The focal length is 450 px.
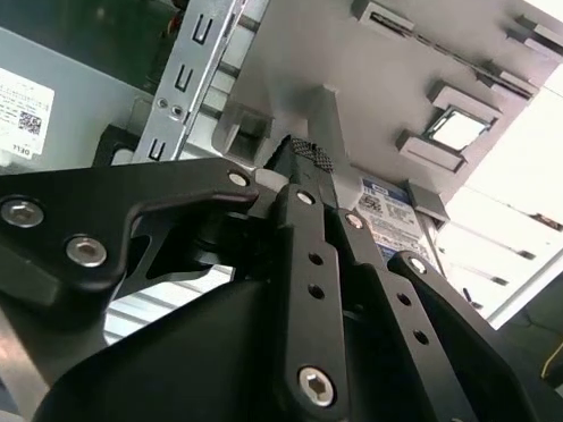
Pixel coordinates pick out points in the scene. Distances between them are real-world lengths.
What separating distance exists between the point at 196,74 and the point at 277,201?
0.086 metres

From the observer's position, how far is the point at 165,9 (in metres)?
0.303

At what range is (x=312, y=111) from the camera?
35.1 centimetres

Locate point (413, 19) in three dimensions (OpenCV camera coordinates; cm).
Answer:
(9.6, -13.9, 32.1)

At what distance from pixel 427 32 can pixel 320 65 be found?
0.266 feet

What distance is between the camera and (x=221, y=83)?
360 millimetres

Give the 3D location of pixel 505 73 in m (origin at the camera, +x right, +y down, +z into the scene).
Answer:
(0.162, -0.100, 0.322)

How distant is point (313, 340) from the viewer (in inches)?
2.96

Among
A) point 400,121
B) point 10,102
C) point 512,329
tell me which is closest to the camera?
point 10,102

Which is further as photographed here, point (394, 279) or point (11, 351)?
point (394, 279)

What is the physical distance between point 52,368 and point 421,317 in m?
0.070

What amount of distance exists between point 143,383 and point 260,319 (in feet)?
0.090

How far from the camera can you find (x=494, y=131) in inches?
14.51

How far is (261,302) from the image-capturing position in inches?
3.55

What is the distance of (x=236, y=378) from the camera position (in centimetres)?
7.2

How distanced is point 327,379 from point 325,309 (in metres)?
0.016

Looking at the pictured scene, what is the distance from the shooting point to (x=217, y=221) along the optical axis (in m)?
0.110

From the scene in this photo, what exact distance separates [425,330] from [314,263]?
0.026m

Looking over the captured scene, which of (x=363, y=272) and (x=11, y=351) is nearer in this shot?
(x=11, y=351)

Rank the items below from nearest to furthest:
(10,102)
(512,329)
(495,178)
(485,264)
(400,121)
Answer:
(10,102), (400,121), (495,178), (485,264), (512,329)

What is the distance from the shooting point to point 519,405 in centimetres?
9.0

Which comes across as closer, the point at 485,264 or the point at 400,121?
the point at 400,121

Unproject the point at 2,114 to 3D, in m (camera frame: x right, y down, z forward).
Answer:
(-0.133, -0.046, 0.208)
